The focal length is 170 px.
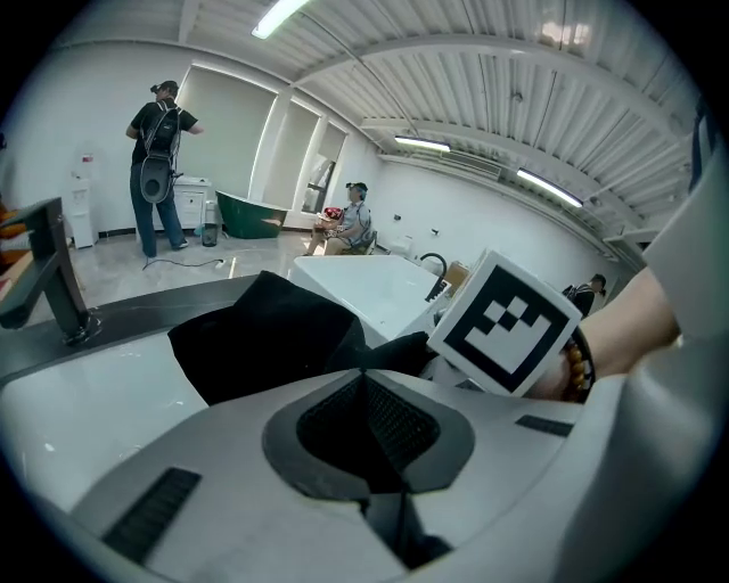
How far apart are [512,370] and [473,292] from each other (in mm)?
45

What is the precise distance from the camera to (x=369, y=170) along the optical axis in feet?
14.661

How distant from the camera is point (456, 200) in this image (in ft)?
12.301

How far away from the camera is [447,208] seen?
391.3 cm

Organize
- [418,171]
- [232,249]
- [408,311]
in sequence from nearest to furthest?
1. [408,311]
2. [232,249]
3. [418,171]

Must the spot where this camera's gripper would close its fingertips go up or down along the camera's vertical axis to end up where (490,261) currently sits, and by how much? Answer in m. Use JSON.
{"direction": "up", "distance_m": 0.067}

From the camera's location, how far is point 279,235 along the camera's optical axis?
3267mm

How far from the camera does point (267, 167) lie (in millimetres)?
2656

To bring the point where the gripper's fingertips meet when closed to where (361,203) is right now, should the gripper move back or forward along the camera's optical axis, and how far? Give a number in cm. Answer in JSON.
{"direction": "forward", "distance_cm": 207.2}

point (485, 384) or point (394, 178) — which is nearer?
point (485, 384)

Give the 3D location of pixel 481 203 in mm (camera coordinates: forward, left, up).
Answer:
(3439, -2869, 2069)

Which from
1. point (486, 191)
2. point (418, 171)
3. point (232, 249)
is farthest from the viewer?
point (418, 171)

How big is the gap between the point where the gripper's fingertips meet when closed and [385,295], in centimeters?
89.4

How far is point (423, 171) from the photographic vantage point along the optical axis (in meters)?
4.028

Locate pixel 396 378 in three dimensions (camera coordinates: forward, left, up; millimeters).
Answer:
(93, -20, -53)

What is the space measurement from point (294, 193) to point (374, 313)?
151.48 inches

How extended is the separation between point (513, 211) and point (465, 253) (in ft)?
5.139

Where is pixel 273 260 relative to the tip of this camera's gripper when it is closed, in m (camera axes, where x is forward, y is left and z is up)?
(2.116, 1.242, 0.448)

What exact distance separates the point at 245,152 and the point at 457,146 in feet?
13.762

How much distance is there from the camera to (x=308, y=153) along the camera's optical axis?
310.3 cm

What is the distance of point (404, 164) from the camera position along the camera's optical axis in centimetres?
425.8

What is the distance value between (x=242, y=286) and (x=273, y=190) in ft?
12.262

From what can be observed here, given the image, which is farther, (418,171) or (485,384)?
(418,171)

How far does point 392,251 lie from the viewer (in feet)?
14.991

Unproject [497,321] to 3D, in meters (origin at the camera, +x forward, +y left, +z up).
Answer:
(0.071, -0.066, -0.016)

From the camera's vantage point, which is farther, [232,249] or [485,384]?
[232,249]

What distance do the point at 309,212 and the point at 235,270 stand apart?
293.6 cm
